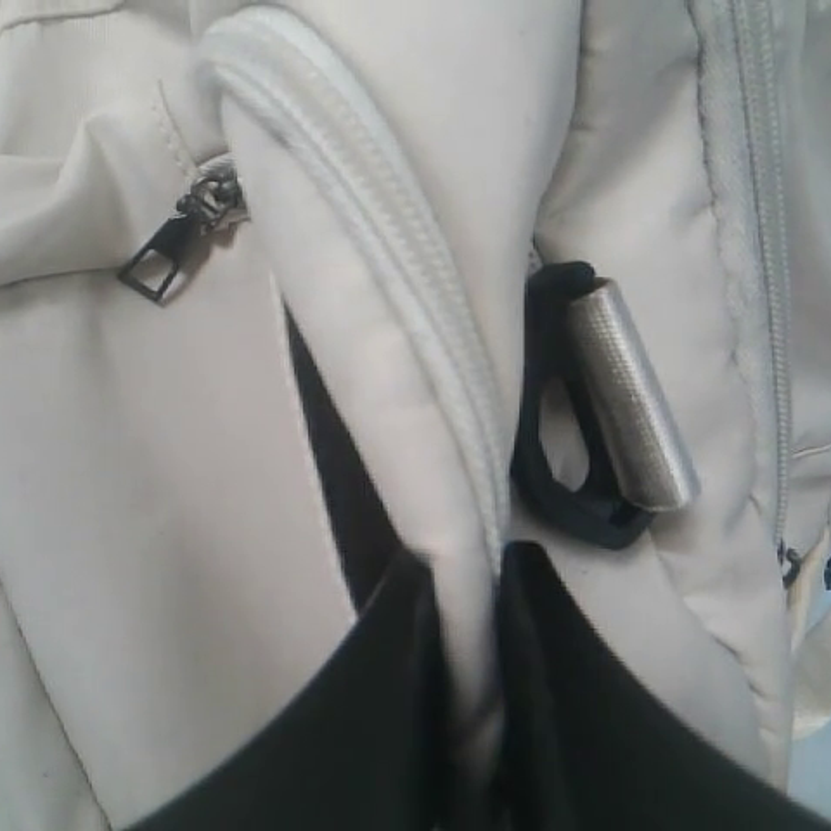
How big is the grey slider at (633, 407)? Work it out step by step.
Physical size ~ 4.0 cm
Edges: (594, 289), (668, 511)
Size in pixels = sqrt((668 - 594)**2 + (511 - 289)**2) = 234 px
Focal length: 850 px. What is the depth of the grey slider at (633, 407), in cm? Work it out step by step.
Distance from the camera = focal length * physical size / size in pixels = 850 * 4.0 / 234 = 14.5 cm
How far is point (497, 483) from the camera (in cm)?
11.1
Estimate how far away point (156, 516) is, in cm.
20.0
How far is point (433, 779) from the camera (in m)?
0.07
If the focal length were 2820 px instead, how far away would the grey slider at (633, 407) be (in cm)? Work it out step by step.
Distance from the camera = focal length * physical size / size in pixels = 2820 * 4.0 / 234 = 48.2 cm
